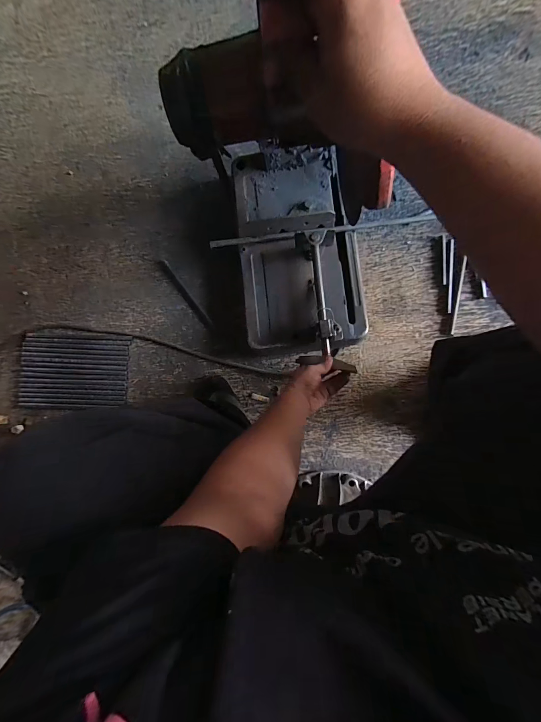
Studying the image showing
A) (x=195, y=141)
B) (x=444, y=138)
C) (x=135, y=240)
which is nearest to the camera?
(x=444, y=138)

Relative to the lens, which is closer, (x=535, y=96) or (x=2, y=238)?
(x=535, y=96)

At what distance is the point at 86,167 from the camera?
2.668 feet

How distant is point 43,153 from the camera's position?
819 millimetres

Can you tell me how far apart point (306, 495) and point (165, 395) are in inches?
15.33

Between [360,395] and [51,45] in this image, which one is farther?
[51,45]

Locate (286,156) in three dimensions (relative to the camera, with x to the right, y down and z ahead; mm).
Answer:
(33, -430, 661)

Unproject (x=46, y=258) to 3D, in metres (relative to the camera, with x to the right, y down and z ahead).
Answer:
(-0.564, -0.257, 0.789)

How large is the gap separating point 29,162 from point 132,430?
894 mm

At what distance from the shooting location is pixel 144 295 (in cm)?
76.1

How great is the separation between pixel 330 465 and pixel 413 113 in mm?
627

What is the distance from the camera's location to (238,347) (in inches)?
28.85

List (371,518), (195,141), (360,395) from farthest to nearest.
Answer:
(360,395) → (195,141) → (371,518)

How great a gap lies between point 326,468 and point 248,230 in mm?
544

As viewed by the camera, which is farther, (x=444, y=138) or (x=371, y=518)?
(x=371, y=518)

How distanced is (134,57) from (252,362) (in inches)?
33.95

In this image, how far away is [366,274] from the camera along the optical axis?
0.718 m

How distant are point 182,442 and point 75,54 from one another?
43.14 inches

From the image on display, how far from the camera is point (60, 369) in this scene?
2.500 feet

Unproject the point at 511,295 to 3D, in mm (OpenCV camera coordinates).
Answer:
(166, -45, 216)

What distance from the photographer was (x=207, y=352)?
742mm

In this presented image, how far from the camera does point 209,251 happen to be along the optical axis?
2.374ft

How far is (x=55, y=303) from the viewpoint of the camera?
0.785 meters
